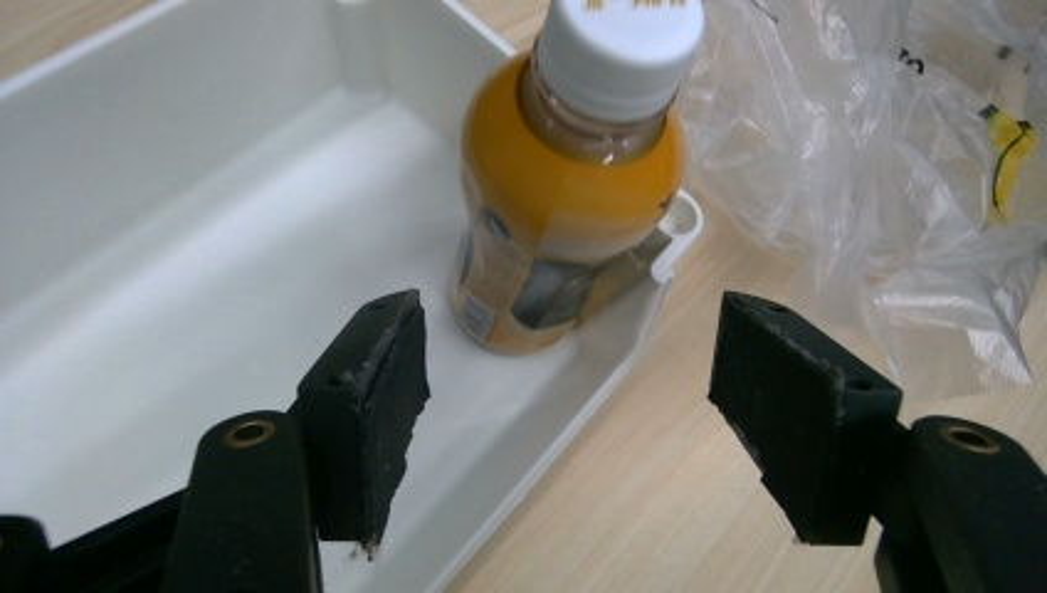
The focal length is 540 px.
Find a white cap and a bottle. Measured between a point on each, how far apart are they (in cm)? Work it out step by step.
White cap: pixel (616, 48), depth ≈ 9.7 cm
Bottle: pixel (571, 134), depth ≈ 11.6 cm
Offset in the image plane ≈ 1.2 cm
Depth offset = 11.6 - 9.7 = 1.9 cm
Straight-line distance = √(offset in the image plane² + depth offset²) = √(1.2² + 1.9²) = 2.2 cm
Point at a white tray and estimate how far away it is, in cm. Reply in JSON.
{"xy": [230, 201], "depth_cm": 25.1}
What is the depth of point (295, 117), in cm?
26.7
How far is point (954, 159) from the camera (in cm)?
22.6
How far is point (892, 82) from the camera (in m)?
0.235
